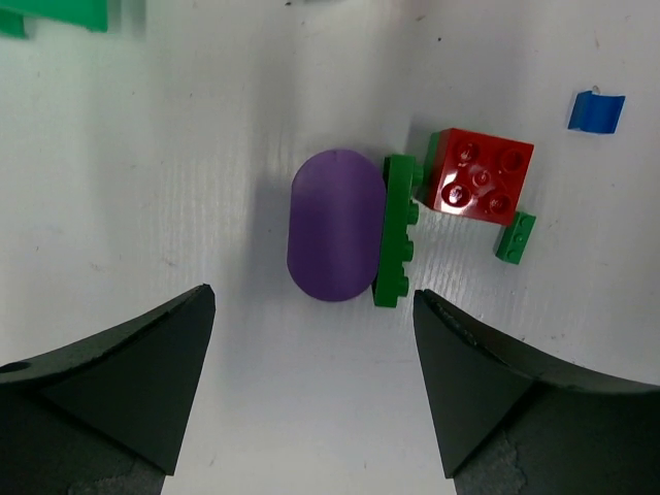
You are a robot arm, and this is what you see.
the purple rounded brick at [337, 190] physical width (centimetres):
3.8
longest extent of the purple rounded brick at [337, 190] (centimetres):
6.2
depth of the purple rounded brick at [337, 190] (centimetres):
16.1
